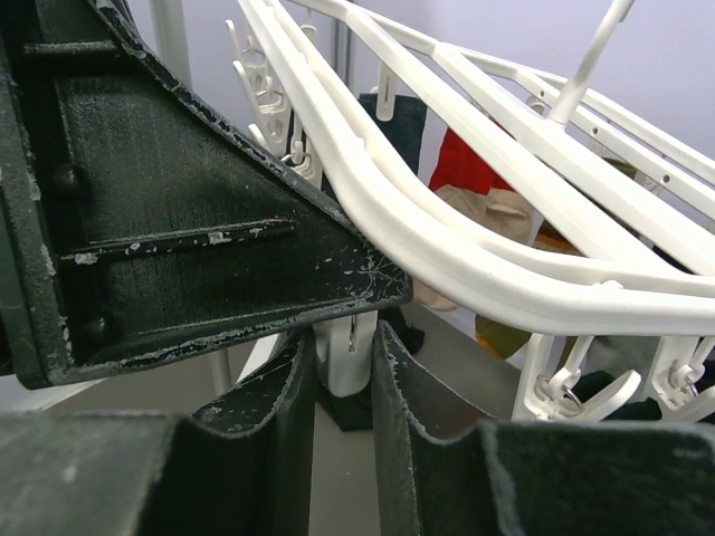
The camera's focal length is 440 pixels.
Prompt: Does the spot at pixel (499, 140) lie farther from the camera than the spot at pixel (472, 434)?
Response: yes

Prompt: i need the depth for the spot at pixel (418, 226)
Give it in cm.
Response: Somewhere near 9.5 centimetres.

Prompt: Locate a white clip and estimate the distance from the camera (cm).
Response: (349, 341), 12.7 centimetres

